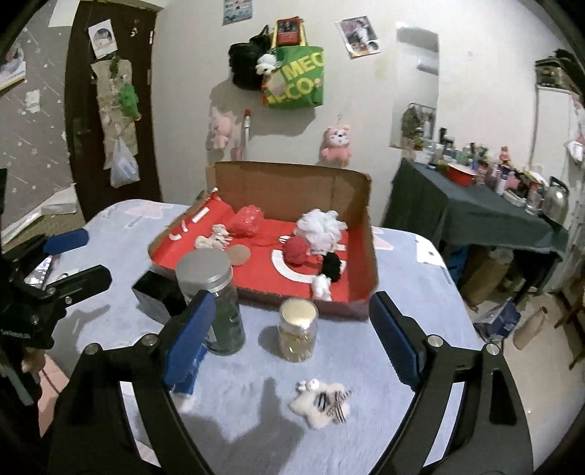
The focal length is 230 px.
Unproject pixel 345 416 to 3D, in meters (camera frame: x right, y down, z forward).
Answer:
(0.056, 0.188, 0.170)

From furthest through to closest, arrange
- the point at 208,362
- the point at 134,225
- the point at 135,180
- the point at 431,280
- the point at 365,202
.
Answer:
1. the point at 135,180
2. the point at 134,225
3. the point at 365,202
4. the point at 431,280
5. the point at 208,362

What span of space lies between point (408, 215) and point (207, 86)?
1517mm

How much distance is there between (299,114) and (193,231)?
1129 millimetres

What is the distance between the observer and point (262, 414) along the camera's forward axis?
18.1 centimetres

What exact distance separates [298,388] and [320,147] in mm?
1354

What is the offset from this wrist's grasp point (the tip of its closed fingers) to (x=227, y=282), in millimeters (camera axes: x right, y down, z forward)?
(-61, 10, 74)

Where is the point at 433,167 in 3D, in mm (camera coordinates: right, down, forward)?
(805, -369, 1058)

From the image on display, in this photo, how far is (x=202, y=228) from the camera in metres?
0.454

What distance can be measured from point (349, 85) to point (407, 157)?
57.1 centimetres

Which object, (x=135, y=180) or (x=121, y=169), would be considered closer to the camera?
(x=121, y=169)

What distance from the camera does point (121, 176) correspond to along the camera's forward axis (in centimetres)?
111.3

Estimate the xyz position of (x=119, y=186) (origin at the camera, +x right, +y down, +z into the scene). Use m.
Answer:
(-1.146, -0.313, 1.165)

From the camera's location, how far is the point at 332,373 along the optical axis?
0.227 meters

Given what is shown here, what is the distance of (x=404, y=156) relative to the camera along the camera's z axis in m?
1.254

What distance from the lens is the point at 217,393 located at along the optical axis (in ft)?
0.648

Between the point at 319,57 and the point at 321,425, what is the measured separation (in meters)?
1.367

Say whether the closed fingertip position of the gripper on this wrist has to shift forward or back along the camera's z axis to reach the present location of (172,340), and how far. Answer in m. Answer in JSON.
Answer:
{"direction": "back", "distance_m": 0.061}

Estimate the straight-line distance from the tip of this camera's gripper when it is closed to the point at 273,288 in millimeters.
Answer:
224

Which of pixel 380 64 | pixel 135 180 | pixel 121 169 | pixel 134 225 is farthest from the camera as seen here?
pixel 135 180

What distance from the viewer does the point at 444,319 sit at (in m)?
0.282

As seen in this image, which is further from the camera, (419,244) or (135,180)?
(135,180)

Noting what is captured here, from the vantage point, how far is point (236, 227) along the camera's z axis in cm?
45.0

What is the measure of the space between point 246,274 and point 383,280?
0.786 ft

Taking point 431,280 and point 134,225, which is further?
point 134,225

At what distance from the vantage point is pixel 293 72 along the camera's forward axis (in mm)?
959

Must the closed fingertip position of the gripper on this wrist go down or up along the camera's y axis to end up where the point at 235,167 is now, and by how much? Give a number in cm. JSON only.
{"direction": "up", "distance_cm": 18.9}
